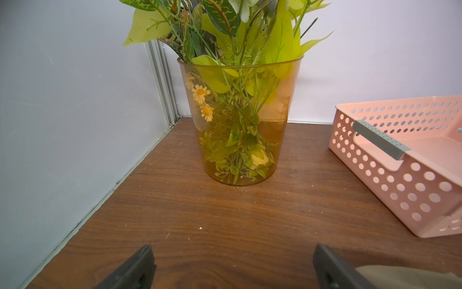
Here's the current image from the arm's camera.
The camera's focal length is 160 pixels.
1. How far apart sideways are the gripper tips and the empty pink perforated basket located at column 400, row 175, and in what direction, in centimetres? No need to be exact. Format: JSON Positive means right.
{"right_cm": 21}
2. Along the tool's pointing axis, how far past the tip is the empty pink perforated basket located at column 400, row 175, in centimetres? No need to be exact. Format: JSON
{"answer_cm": 11}
